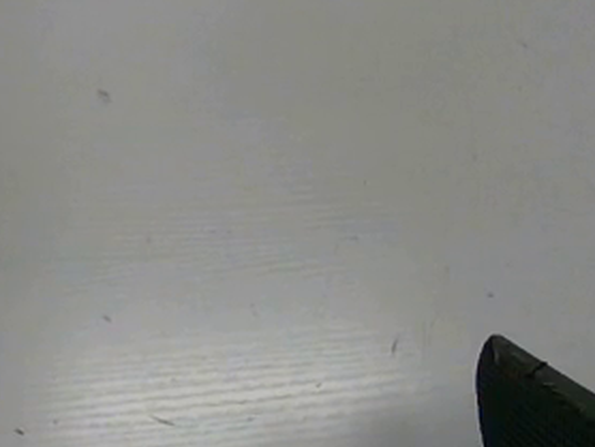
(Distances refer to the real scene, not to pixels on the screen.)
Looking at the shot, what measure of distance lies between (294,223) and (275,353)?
0.064 m

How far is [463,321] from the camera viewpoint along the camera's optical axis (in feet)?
1.299

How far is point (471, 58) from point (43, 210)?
230mm

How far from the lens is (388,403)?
39.0cm

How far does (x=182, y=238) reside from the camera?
1.368 ft

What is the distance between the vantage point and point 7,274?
42.0cm

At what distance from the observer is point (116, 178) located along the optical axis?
427 mm

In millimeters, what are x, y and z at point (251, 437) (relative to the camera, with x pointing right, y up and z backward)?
(-22, -101, -391)

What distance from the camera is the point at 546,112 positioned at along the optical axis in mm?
417

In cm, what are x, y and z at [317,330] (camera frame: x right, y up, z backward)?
(0.9, -5.1, -40.1)

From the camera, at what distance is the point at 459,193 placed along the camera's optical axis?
411 mm

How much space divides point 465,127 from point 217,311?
0.151 metres

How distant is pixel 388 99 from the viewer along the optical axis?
425mm

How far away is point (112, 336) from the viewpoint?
40.8 centimetres

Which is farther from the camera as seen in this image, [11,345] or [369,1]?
[369,1]

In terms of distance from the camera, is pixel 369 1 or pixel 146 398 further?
pixel 369 1

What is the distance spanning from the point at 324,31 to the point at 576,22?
126 millimetres

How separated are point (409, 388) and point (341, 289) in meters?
0.056

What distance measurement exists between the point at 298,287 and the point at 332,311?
0.020 metres

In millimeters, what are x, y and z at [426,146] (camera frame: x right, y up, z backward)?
(63, 37, -418)
